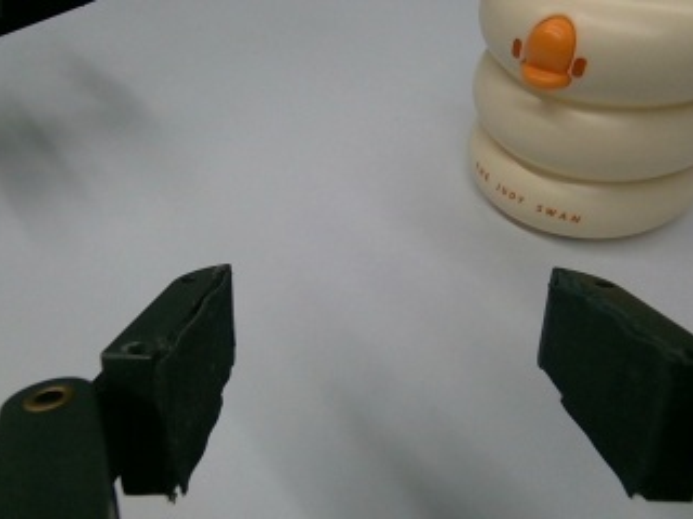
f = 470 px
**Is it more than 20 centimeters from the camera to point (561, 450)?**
No

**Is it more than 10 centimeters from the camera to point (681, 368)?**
No

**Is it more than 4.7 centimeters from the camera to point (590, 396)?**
Yes

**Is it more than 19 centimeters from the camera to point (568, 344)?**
No

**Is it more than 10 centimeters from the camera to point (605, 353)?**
No

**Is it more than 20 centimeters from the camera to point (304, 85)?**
Yes

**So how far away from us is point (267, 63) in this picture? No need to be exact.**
~36 centimeters

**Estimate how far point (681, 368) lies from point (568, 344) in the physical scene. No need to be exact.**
~2 centimeters

